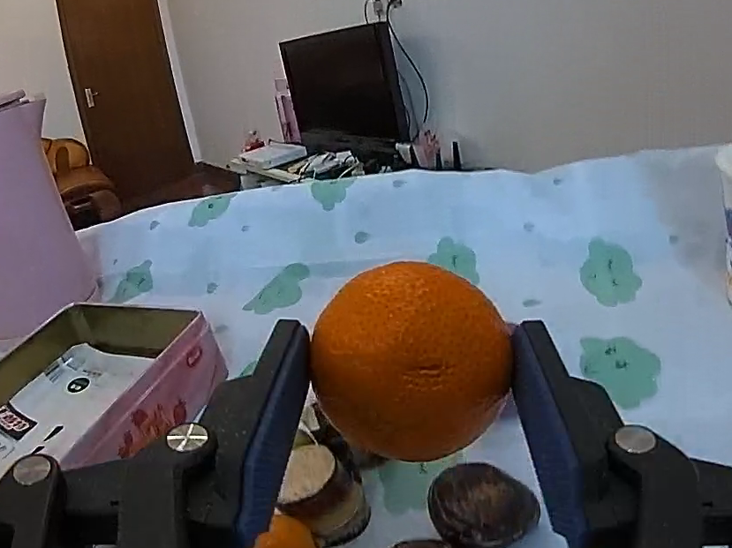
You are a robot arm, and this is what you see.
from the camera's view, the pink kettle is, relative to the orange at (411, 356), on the left.
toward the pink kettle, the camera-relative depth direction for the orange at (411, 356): farther
